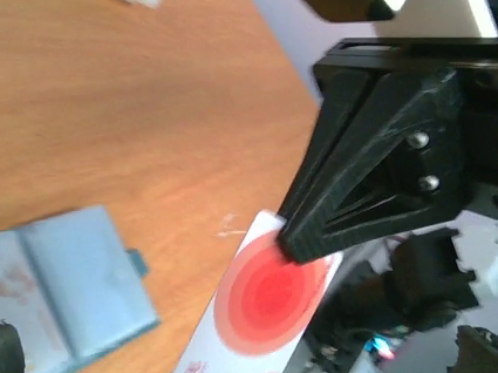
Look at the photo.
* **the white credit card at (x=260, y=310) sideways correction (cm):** 0.9 to the right
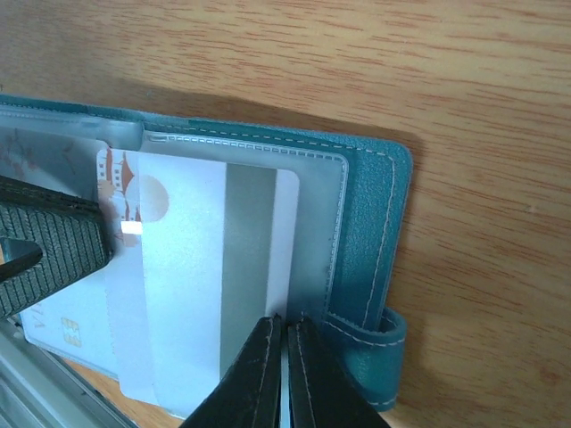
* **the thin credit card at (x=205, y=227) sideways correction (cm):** 2.1 to the left
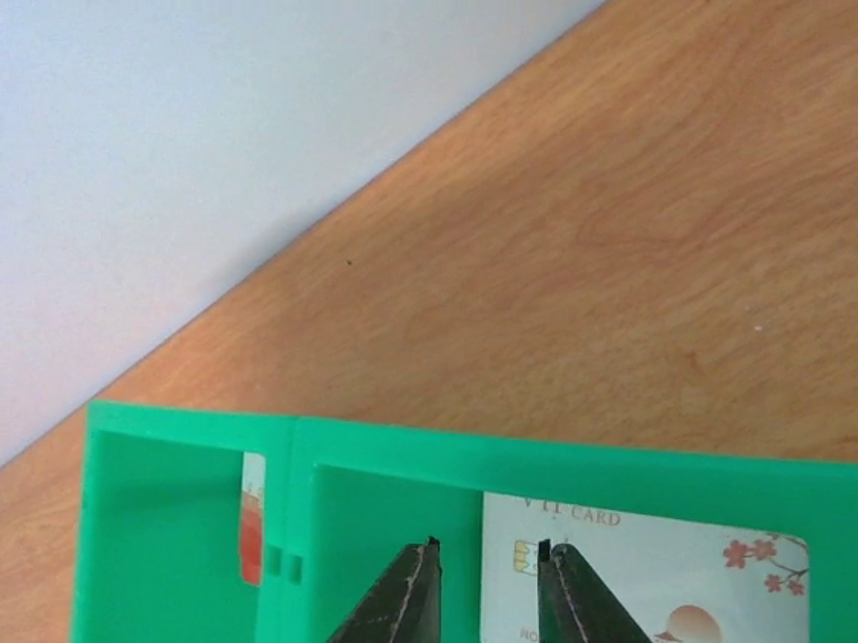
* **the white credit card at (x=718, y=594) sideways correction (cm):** 5.4 to the right
